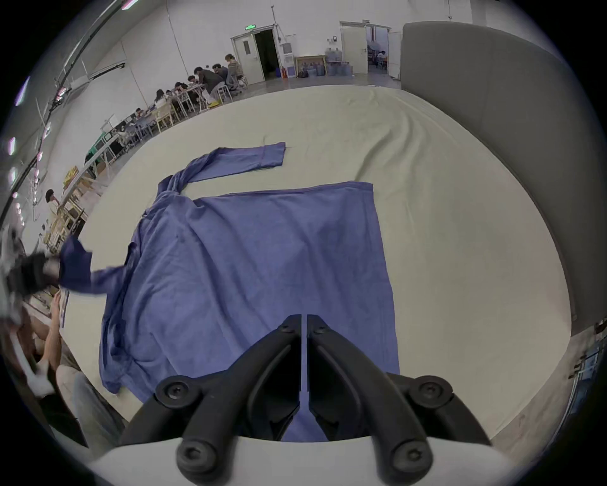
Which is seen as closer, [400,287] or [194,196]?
[400,287]

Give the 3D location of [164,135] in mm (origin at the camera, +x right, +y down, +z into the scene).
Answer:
(-964, -748, 846)

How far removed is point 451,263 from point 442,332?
97mm

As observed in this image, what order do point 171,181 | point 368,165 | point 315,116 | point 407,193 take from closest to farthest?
point 407,193 → point 368,165 → point 171,181 → point 315,116

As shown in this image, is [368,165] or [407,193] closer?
[407,193]

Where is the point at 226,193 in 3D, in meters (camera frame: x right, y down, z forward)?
(-0.151, -0.098, 0.323)

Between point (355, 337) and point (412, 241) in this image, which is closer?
point (355, 337)

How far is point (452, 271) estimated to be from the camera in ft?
0.61

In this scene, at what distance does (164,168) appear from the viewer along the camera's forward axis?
47.5 cm

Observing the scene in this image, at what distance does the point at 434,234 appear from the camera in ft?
0.72

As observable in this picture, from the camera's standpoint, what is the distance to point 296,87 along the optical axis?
10.525ft

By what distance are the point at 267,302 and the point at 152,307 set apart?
20.4 centimetres

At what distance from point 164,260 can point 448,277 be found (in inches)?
17.45

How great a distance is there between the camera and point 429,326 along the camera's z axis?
16.0cm

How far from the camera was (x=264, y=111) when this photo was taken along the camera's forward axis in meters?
0.59

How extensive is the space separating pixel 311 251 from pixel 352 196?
116 mm

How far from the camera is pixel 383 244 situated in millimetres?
224

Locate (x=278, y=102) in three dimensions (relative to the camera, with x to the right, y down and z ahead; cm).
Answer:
(-11.7, -65.6, 66.4)

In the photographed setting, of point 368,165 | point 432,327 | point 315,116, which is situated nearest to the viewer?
point 432,327

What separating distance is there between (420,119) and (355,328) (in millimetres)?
688

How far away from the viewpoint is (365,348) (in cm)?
16.3

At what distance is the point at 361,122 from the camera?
432 mm

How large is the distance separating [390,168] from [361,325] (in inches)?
11.33
